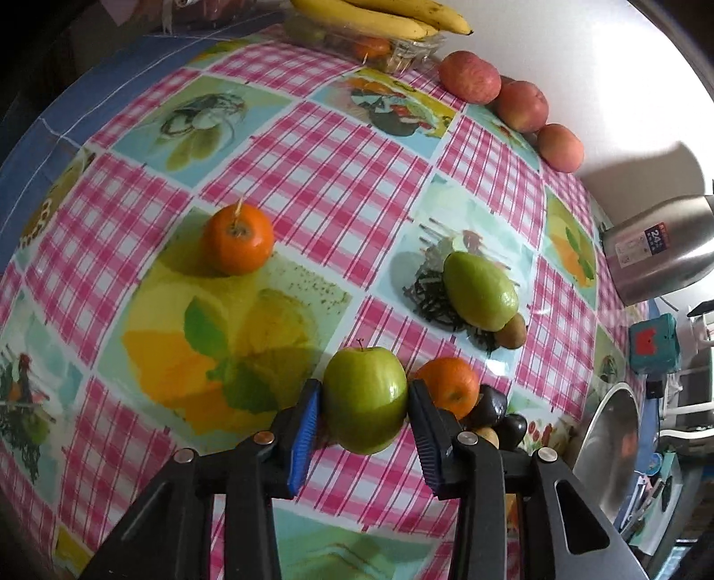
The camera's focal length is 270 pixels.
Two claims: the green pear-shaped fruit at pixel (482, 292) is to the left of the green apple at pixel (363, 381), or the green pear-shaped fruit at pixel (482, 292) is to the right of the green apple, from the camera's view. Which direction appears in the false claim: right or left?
Left.
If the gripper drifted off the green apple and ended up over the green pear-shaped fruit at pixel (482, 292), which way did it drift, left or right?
Right.
